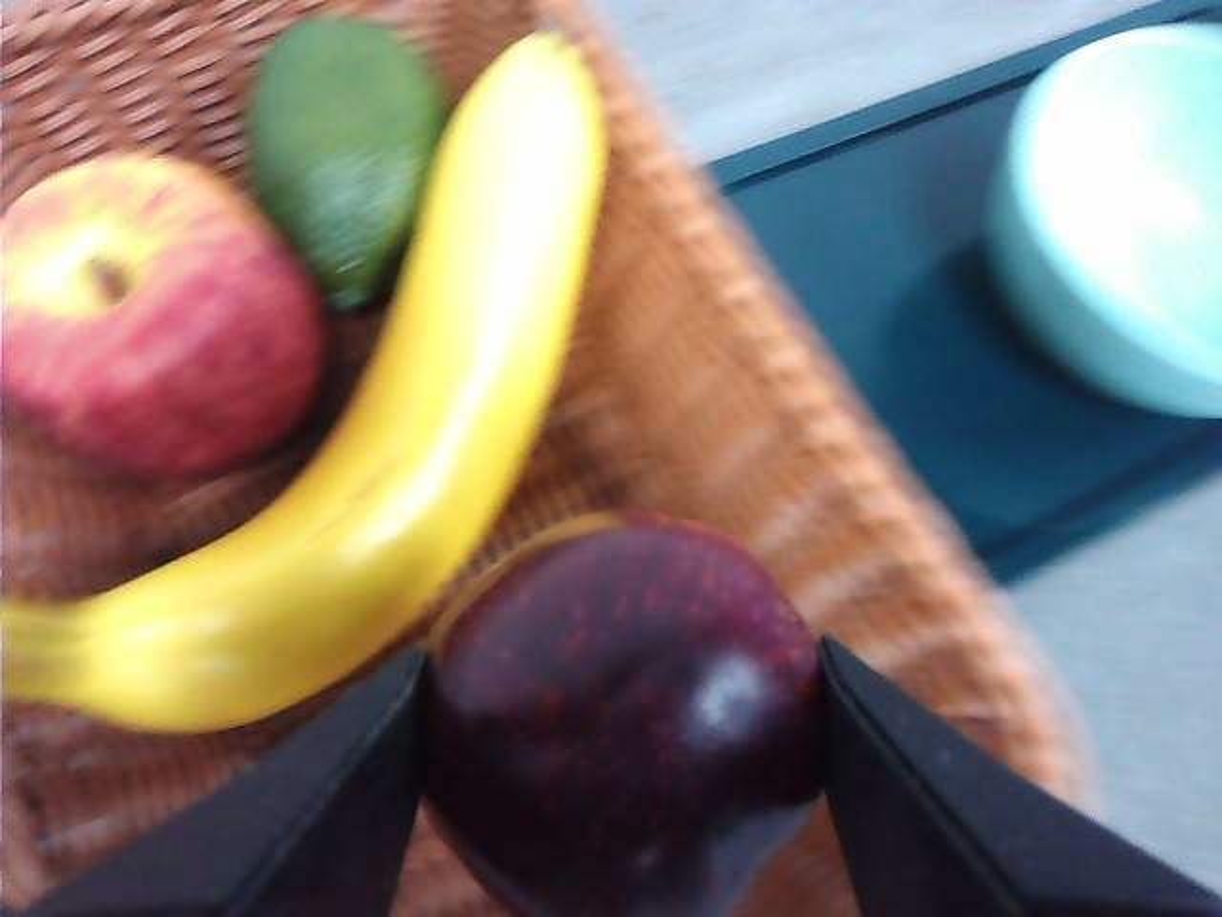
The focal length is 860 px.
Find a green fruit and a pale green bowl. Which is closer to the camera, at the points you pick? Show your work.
Green fruit: at (346, 115), depth ≈ 22.0 cm
Pale green bowl: at (1104, 218), depth ≈ 29.5 cm
Compare the depths: 22.0 < 29.5
Closer: green fruit
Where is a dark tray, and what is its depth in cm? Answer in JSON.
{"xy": [863, 205], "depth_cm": 29.7}
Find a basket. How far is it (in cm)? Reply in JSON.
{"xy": [707, 409], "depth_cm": 22.8}
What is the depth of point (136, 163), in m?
0.195
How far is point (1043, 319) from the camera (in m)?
0.264
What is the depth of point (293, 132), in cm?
21.7
